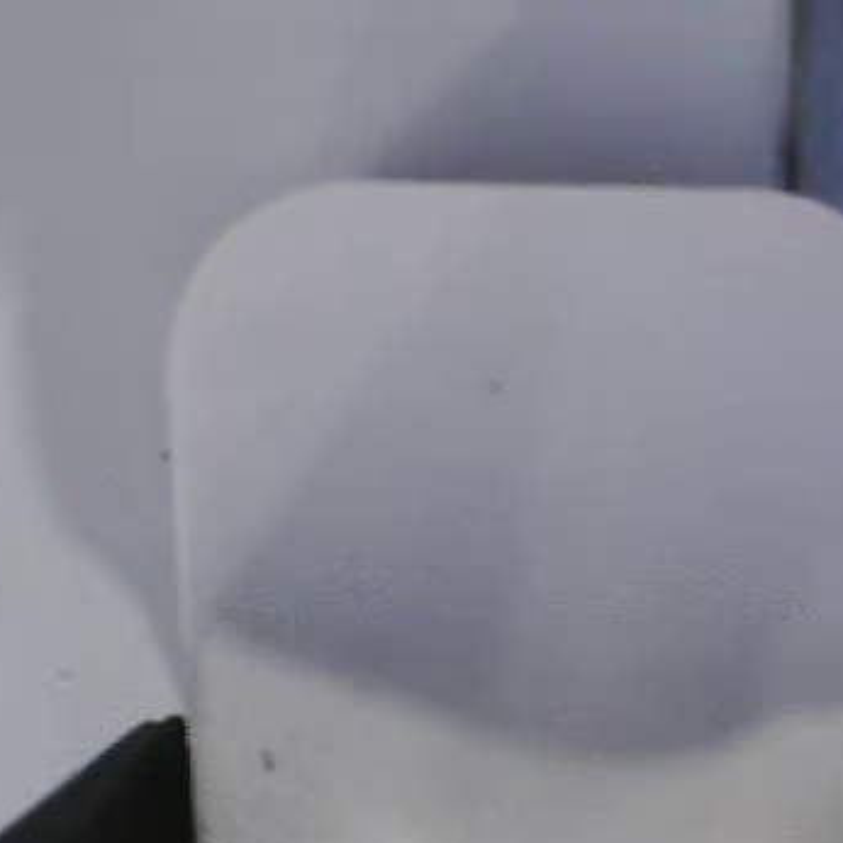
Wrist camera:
hand-cam up/down offset from the gripper's centerline to the white eraser at (544, 488): Up 3.5 centimeters.
